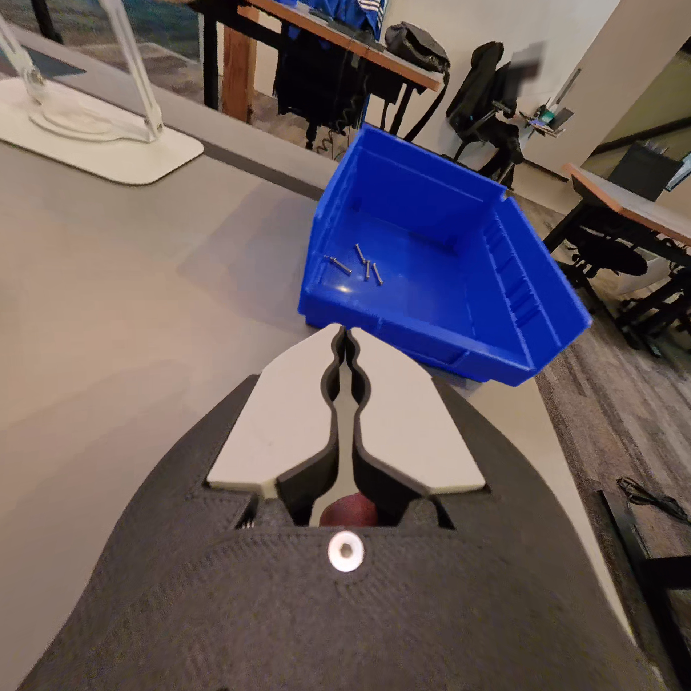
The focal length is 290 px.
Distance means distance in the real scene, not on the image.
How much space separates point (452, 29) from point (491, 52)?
0.60 m

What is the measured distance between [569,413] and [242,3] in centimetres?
250.3

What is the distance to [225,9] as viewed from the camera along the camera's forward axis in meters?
1.25

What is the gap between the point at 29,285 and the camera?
0.21 meters

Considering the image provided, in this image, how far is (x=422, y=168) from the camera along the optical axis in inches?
15.71

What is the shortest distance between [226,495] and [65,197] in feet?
1.16

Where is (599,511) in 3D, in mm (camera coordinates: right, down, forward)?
(1032, 676, 1187)

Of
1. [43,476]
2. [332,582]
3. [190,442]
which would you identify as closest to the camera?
[332,582]

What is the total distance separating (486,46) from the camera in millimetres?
2931

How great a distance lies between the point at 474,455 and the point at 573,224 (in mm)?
2469

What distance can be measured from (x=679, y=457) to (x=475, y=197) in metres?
2.16

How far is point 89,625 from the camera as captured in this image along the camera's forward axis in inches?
1.76

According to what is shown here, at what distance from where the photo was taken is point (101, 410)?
0.17 meters

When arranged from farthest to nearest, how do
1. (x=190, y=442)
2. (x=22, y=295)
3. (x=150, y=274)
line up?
(x=150, y=274) → (x=22, y=295) → (x=190, y=442)

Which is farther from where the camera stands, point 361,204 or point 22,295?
point 361,204

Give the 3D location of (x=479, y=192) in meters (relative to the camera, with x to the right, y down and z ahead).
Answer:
(0.188, -0.214, 0.409)

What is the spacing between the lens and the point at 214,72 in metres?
1.59

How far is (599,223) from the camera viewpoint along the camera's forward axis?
71.74 inches

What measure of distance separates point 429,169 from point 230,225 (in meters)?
0.27

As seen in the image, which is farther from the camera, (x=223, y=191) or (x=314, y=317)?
(x=223, y=191)

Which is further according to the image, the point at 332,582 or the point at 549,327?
the point at 549,327

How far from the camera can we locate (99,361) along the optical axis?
188 mm

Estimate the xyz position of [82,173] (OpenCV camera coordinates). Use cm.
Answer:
(-26.8, -17.5, 29.9)
